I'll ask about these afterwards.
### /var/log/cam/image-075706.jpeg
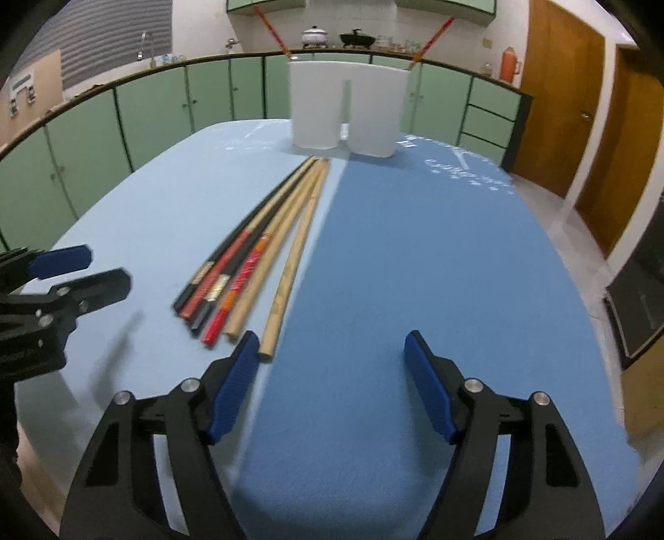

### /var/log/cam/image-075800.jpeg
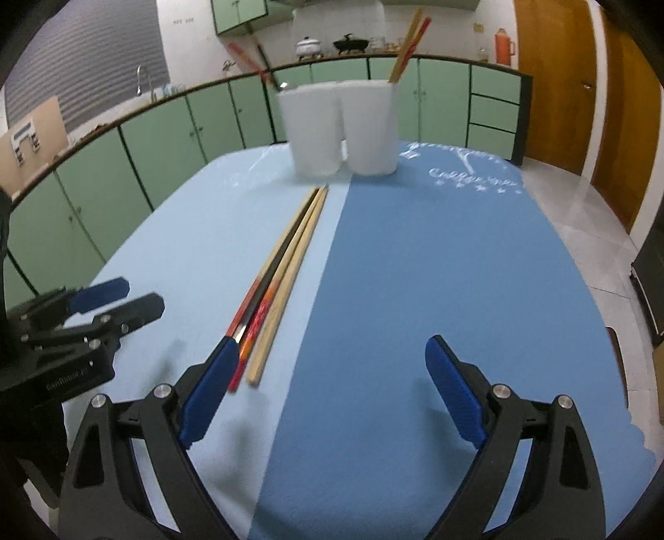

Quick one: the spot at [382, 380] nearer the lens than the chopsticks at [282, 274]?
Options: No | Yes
Yes
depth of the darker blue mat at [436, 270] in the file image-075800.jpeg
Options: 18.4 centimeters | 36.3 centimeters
18.4 centimeters
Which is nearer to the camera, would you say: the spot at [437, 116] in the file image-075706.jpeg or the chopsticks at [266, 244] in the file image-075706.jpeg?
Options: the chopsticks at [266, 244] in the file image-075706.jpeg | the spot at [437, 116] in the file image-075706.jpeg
the chopsticks at [266, 244] in the file image-075706.jpeg
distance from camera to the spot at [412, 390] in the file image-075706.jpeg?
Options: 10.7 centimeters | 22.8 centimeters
10.7 centimeters
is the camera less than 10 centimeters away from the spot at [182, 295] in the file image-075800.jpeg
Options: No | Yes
No
